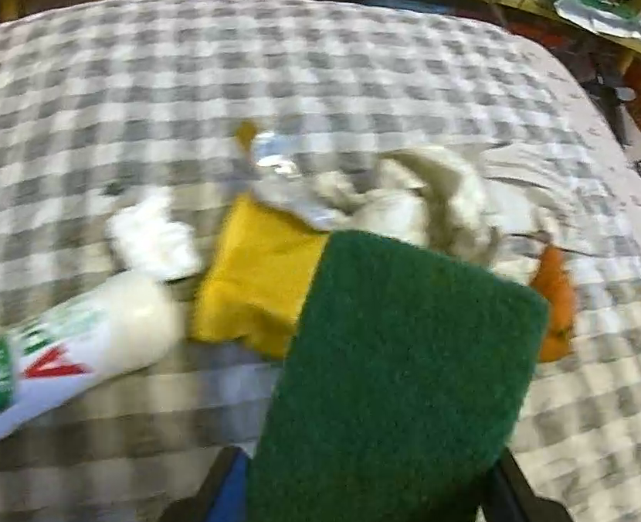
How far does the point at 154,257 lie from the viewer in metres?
0.198

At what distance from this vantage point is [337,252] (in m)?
0.112

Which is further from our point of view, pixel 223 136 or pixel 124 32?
pixel 124 32

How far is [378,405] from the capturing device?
10.0cm

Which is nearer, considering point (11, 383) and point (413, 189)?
point (11, 383)

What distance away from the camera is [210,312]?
0.192m

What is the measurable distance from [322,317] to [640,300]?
0.845ft

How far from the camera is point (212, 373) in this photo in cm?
19.4

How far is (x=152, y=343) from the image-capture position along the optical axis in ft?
0.552

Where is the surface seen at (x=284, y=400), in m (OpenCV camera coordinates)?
(-0.008, 0.031, 0.105)

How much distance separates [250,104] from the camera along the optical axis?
28.3cm

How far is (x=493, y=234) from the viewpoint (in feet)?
0.661

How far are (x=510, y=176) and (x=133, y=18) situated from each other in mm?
297

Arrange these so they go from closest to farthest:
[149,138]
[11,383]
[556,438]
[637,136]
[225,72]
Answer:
[11,383], [556,438], [149,138], [225,72], [637,136]

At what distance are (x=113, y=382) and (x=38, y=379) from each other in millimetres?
40

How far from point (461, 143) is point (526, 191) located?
5.6cm

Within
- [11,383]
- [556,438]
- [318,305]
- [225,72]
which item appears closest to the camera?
[318,305]

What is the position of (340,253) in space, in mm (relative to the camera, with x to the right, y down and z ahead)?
(5, -2, 112)

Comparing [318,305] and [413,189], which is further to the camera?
[413,189]

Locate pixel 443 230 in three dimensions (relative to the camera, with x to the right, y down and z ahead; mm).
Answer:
(57, -15, 219)

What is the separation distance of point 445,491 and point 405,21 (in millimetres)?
381

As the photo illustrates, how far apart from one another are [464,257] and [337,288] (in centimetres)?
12.1

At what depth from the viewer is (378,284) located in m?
0.108
